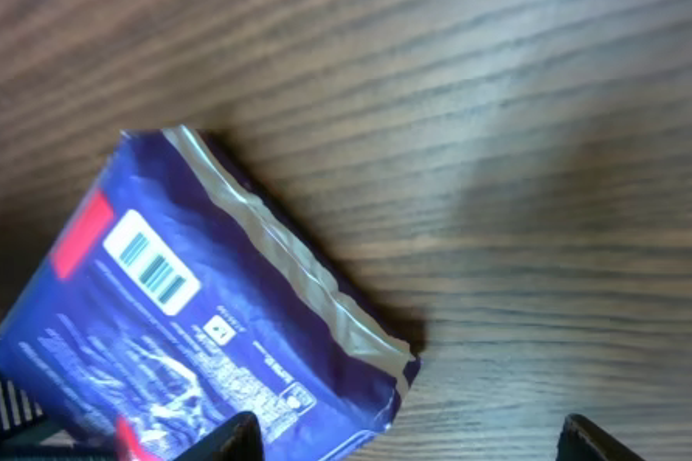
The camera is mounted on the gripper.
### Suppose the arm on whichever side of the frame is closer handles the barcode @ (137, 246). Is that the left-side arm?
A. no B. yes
B.

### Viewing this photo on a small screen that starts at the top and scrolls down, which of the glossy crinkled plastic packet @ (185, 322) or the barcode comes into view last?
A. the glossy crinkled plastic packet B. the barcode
A.

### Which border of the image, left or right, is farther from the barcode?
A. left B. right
B.

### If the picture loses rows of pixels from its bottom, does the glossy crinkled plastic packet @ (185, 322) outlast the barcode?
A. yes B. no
B.

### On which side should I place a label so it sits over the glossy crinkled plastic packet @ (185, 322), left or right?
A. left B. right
A.

